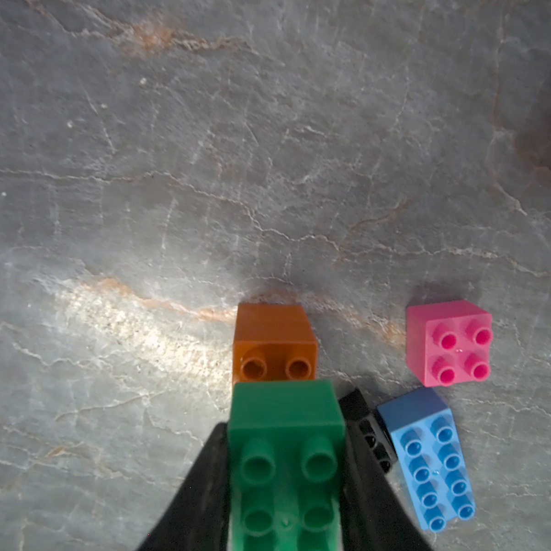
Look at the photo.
grip width for the light blue brick at pixel (418, 418): 31 mm
the green brick at pixel (286, 429) compared to the light blue brick at pixel (418, 418), nearer: the green brick
